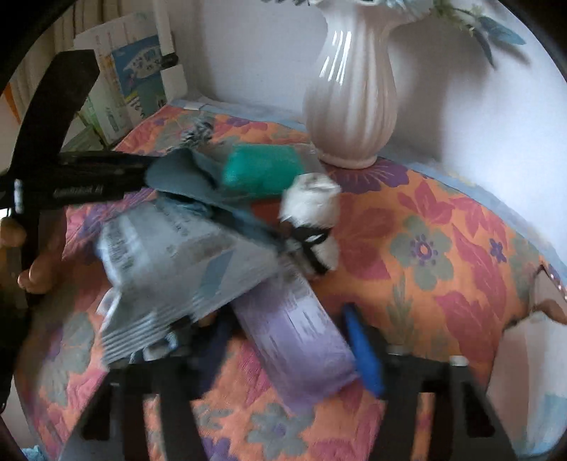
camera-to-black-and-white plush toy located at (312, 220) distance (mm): 107
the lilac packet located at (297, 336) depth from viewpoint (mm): 93
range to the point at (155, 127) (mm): 265
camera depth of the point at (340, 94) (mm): 136
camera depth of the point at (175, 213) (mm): 98
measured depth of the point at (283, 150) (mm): 121
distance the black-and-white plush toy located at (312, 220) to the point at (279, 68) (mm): 299
